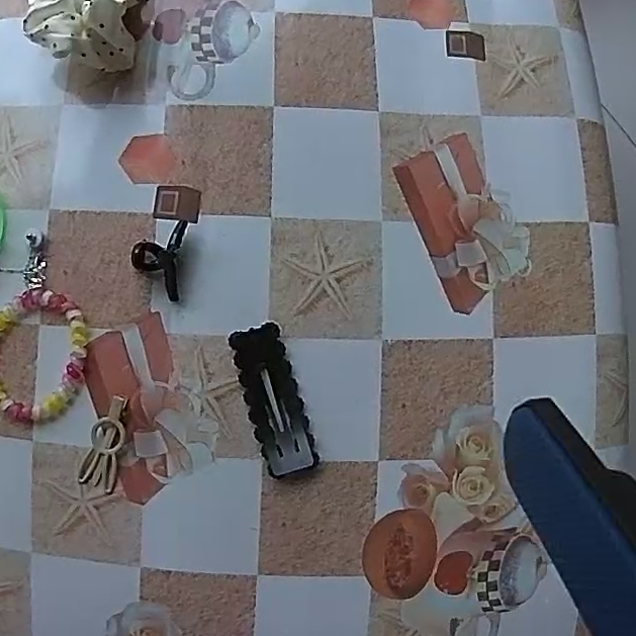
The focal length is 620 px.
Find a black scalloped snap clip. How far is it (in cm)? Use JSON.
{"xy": [264, 371], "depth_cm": 32.5}
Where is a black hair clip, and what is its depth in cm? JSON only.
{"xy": [152, 257], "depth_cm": 34.4}
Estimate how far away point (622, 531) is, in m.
0.068
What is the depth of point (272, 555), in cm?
30.5
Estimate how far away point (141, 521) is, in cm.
31.1
